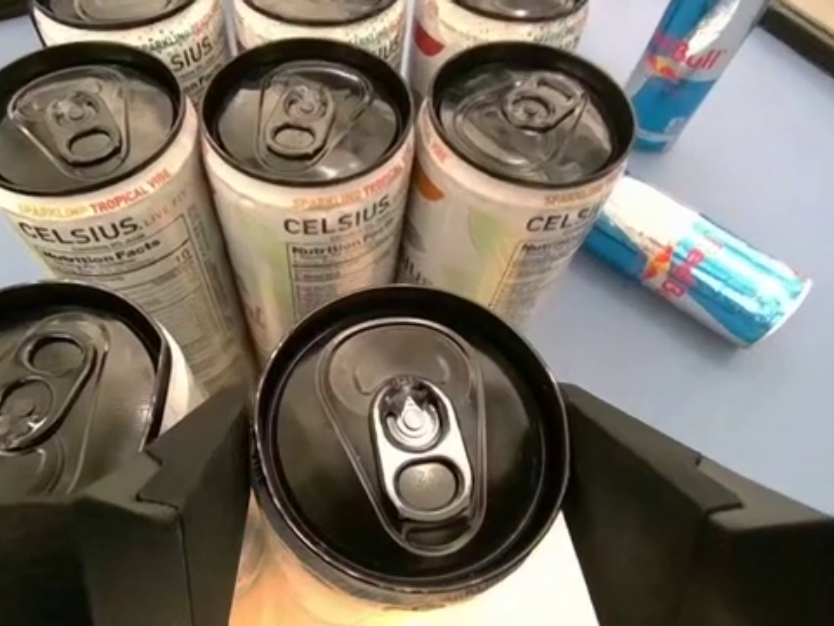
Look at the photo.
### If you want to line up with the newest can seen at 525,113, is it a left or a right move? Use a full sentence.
To line up with the newest can seen at 525,113, the gripper must shift right.

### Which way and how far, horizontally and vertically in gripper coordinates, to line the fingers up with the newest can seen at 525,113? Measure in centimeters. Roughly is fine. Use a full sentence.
The alignment correction needed for the newest can seen at 525,113 in the gripper's own frame is 3 cm right and 5 cm up.

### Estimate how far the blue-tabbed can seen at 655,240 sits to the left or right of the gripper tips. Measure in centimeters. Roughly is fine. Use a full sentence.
The side offset from the fingertips to the blue-tabbed can seen at 655,240 works out to 16 cm right.

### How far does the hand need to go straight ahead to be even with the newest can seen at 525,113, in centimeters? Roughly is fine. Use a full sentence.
Moving straight along its axis, the tool tip reaches the level of the newest can seen at 525,113 after 6 cm.

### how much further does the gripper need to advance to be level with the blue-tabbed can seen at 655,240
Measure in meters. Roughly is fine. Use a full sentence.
The along-axis distance from the fingertips to the blue-tabbed can seen at 655,240 works out to 0.22 m.

